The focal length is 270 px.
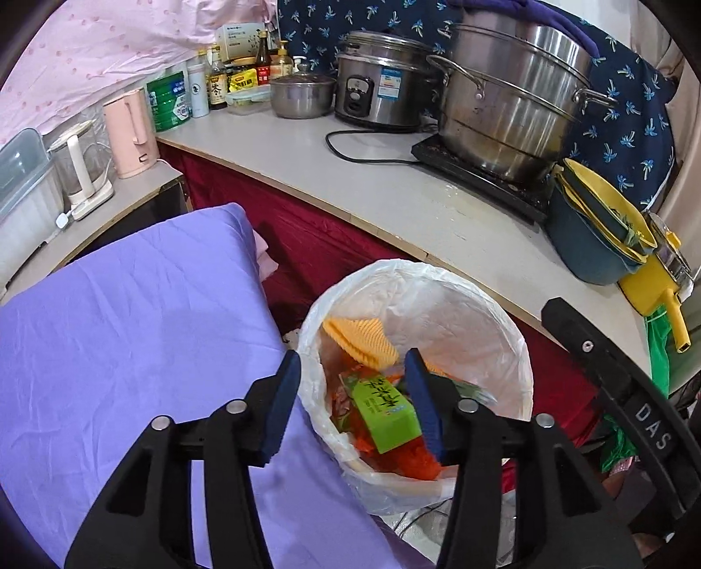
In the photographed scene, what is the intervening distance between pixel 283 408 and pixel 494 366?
0.294 meters

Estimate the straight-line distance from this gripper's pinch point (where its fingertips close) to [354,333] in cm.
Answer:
16.9

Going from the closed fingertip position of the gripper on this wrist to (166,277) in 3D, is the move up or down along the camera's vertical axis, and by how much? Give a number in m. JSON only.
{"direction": "up", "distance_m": 0.044}

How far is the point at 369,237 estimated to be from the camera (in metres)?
0.395

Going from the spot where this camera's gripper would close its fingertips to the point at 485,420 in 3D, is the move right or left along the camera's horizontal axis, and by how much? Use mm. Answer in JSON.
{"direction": "right", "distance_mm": 40}

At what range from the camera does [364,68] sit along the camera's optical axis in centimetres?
47.0

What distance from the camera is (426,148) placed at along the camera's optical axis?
0.440m

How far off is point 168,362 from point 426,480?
0.903 ft

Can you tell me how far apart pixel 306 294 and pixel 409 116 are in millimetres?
554

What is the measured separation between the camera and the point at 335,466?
20.2 centimetres

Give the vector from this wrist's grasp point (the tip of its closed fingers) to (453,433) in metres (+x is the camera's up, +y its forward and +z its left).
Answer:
(-0.009, -0.064, -0.030)

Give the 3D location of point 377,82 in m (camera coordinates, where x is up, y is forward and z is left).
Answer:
(0.457, 0.485, -0.058)

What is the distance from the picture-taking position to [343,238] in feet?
1.510

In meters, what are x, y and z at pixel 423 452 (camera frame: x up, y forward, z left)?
(-0.137, 0.183, -0.058)

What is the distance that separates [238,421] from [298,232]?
0.533 m

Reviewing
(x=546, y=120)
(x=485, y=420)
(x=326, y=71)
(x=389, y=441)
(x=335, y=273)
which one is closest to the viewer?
(x=485, y=420)

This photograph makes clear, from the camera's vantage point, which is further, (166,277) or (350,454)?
(166,277)

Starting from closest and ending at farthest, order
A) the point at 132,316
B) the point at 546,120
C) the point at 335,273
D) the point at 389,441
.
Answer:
the point at 389,441
the point at 132,316
the point at 546,120
the point at 335,273

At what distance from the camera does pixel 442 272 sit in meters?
0.311

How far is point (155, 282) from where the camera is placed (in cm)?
28.7

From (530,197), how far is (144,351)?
621mm

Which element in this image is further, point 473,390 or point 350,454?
point 473,390

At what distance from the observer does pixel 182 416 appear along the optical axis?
19.9 centimetres

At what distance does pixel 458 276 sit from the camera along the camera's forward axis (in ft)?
1.012

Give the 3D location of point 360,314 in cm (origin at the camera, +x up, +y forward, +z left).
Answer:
(-3.8, 33.3, -1.1)

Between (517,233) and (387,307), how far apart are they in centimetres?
26.1
